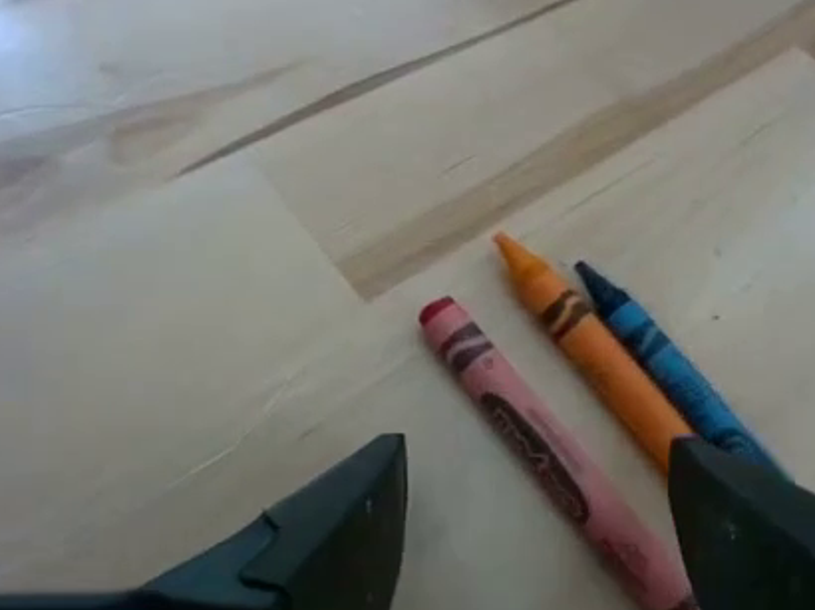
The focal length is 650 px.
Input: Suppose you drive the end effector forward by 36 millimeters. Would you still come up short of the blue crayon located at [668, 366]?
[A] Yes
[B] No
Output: B
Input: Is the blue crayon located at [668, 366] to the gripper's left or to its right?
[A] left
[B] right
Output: B
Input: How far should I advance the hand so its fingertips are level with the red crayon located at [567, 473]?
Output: 6 millimeters
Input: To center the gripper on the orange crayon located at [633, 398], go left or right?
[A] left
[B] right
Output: B
